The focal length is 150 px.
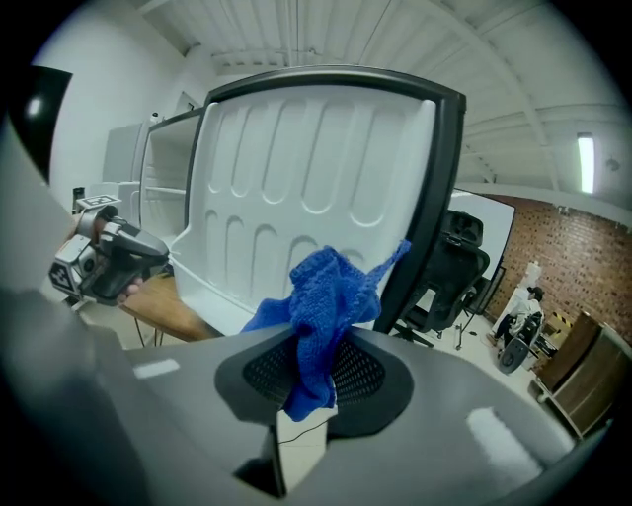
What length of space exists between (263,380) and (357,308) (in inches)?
2.65

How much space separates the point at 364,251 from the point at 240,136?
234 mm

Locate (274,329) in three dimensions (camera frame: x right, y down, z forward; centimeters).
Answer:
(-2.7, 4.9, 8.3)

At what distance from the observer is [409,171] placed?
118mm

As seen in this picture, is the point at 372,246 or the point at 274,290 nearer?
the point at 372,246

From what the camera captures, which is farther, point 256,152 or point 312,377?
point 256,152

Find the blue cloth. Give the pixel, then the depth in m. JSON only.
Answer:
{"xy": [325, 292], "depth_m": 0.085}

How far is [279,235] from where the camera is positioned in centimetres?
18.4

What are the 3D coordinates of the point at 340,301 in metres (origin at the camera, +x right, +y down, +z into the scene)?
(0.014, 0.032, 0.089)

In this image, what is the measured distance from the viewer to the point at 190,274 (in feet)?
0.778

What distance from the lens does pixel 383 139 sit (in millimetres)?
121

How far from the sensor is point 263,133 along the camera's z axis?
16.2 centimetres

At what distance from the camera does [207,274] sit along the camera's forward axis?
26.4 centimetres

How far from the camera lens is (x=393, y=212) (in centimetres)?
13.4

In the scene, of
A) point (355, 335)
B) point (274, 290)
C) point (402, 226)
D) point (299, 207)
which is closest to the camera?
point (355, 335)

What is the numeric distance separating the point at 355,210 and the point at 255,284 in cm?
18.1

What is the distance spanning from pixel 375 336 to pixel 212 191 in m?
0.290

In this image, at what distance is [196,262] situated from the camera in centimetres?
24.3
